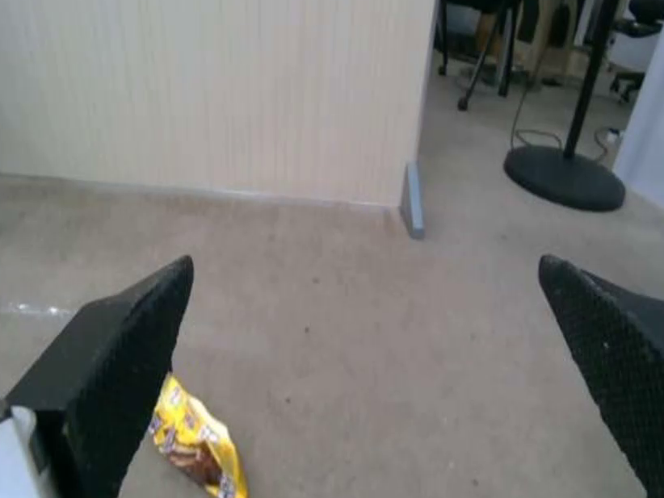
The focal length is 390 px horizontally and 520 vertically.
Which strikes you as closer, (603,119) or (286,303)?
(286,303)

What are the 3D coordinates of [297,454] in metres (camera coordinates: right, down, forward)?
(-0.052, 0.229, 0.574)

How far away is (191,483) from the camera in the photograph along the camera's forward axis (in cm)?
52.8

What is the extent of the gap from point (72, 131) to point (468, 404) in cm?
115.4

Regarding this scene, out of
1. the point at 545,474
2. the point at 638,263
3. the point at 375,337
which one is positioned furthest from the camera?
the point at 638,263

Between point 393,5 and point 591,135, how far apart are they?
1682 millimetres

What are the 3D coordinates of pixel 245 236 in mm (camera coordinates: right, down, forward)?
(-223, -24, 1004)

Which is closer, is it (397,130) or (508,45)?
(397,130)

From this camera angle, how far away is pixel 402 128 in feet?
3.646

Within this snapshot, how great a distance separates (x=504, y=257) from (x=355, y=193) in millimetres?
442

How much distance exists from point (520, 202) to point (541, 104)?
148.6cm

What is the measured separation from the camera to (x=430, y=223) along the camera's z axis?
3.762ft

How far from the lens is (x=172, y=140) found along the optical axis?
3.676 ft

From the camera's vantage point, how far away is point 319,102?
1.078 m

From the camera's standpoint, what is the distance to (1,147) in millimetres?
1121

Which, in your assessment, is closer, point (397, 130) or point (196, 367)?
point (196, 367)

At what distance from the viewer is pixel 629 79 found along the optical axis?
297.3cm

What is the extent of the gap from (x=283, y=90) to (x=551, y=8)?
9.724 ft

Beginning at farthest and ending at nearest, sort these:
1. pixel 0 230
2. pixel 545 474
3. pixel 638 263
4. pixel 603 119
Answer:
pixel 603 119
pixel 638 263
pixel 0 230
pixel 545 474

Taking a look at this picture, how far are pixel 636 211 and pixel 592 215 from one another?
20.2 cm

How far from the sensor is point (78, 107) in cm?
107.7

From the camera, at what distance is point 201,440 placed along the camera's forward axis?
0.558 metres

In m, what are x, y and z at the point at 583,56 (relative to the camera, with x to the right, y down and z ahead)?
(2.172, -1.251, 3.408)
